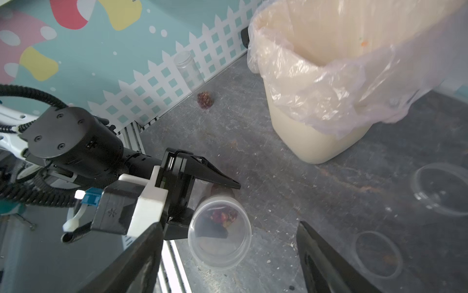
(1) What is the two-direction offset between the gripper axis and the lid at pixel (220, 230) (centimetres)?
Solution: left: 0.9; down: 3.6
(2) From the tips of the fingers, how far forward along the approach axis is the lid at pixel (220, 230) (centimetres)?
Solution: 3.0
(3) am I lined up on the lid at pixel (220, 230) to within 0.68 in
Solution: no
